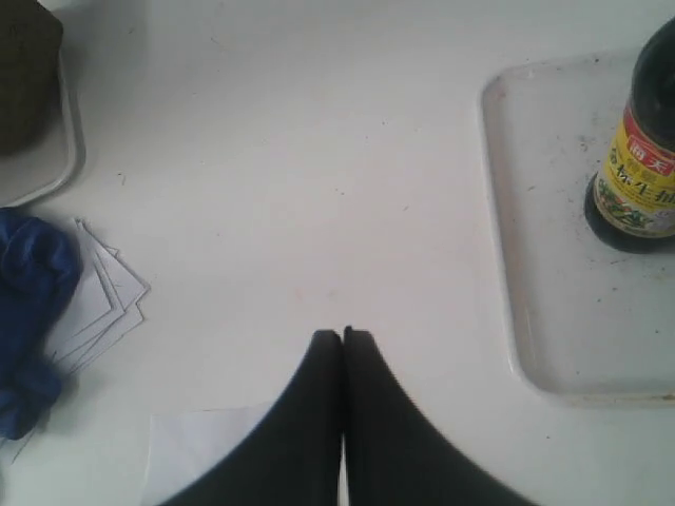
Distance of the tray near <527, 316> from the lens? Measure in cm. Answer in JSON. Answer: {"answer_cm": 35.3}
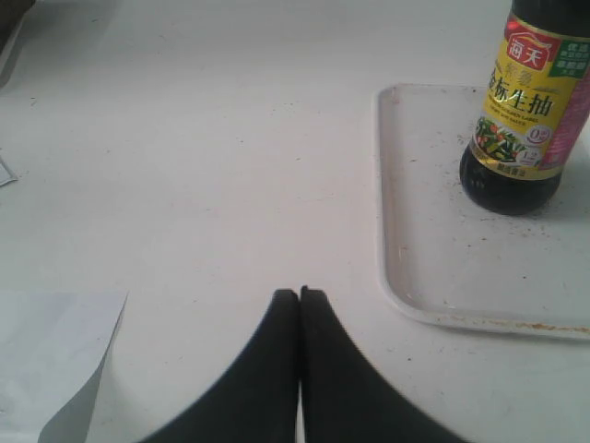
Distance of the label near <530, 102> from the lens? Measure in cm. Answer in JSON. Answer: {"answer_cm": 26.2}
